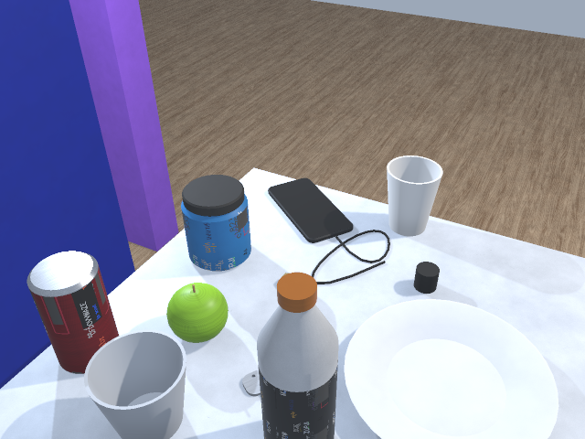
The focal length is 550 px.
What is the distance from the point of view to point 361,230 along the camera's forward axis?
2.602 feet

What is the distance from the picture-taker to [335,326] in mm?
645

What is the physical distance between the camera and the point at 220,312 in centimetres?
60.6

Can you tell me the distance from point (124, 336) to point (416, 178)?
1.502 ft

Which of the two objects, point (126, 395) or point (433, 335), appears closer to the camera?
point (126, 395)

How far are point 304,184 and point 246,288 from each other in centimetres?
24.5

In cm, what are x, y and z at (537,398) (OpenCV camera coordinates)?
(24.5, 17.9, 54.0)

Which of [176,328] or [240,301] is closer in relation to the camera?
[176,328]

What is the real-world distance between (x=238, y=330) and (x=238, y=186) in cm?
18.2

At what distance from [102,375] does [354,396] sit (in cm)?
24.1

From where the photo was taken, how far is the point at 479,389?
56.4cm

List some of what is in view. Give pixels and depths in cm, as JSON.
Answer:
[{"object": "can", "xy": [72, 307], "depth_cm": 53.9}, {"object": "phone", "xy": [310, 210], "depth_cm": 82.2}, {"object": "jar", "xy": [216, 222], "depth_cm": 67.4}, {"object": "plate", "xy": [448, 375], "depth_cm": 57.9}]

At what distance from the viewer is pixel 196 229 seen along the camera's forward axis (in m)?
0.686

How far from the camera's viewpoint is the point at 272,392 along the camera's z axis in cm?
44.0

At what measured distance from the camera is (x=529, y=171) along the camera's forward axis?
2682mm

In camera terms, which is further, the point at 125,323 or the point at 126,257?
the point at 126,257

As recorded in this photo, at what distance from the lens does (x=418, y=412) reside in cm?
54.4

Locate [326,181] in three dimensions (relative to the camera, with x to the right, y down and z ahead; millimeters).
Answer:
(165, -182, 2633)
